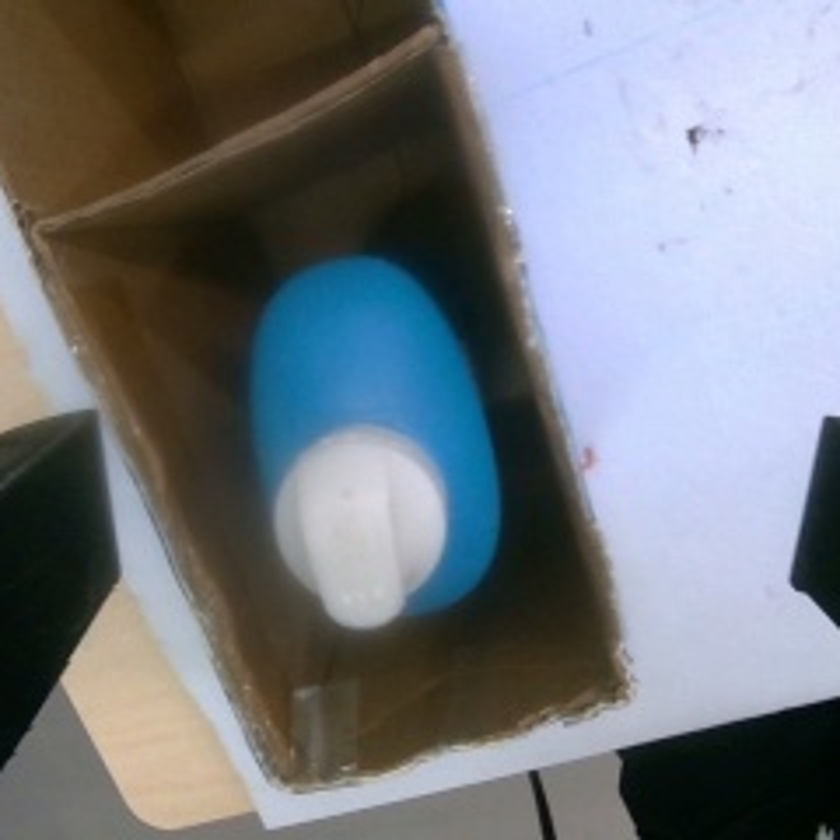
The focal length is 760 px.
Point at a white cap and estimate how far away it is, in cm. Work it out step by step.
Position in the image: (358, 498)
Endpoints: (298, 577), (432, 464)
Apparent size = sqrt((432 - 298)^2 + (577 - 464)^2) = 175 px
Actual size ≈ 3.2 cm
Depth = focal length * actual size / apparent size = 760 * 3.2 / 175 = 13.9 cm
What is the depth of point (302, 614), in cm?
23.7
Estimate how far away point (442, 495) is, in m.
0.14
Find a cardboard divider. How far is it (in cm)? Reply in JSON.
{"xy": [474, 670], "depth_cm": 21.6}
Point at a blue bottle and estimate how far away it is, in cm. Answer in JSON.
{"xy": [376, 453], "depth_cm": 14.0}
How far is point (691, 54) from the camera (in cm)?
28.4
